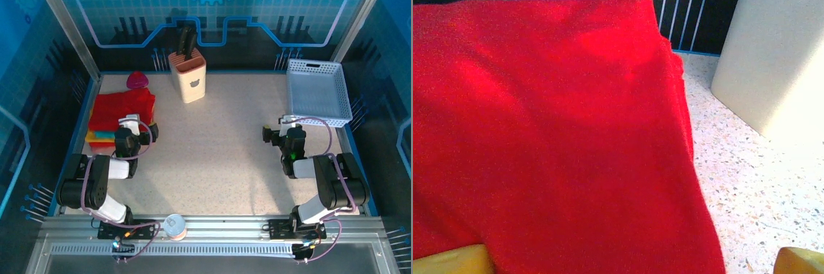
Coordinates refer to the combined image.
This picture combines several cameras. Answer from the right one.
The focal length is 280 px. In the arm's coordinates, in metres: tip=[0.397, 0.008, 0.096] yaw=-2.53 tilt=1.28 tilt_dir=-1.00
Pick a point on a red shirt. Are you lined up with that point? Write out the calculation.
Red shirt: at (542, 167)
Where the gripper would land, going straight down: (632, 265)
Offset right in the image ≈ -0.036 m
Offset up in the image ≈ 0.032 m
Image right, in the arm's axes = (cos(yaw), sin(yaw)) = (cos(-2.53), sin(-2.53)) = (-0.819, -0.574)
Image up, in the arm's axes = (-sin(yaw), cos(yaw)) = (0.574, -0.819)
Move = offset right × image right + offset up × image up = -0.036 × (-0.819, -0.574) + 0.032 × (0.574, -0.819) = (0.048, -0.006) m
Target = tip + move = (0.397, 0.008) + (0.048, -0.006) = (0.445, 0.002) m
Distance to move = √(0.048² + (-0.006)²) = 0.048 m
Lined up (within 0.02 m)? 0.048 ≥ 0.02, so no
